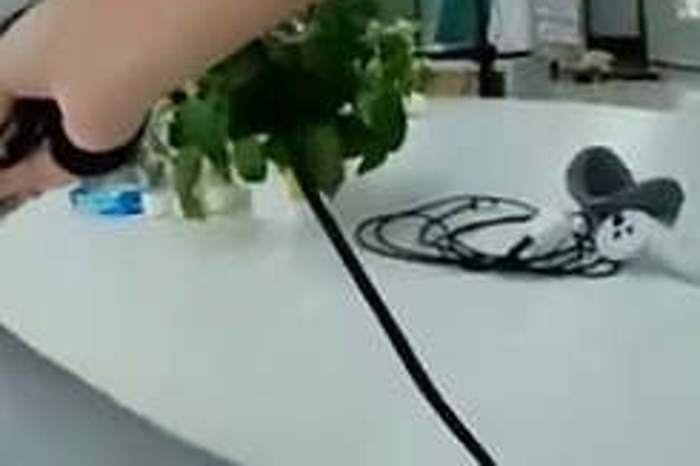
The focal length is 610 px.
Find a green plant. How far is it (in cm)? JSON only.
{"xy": [315, 95], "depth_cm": 67.5}
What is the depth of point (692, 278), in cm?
56.3
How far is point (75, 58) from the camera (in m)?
0.177
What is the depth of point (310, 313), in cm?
57.1
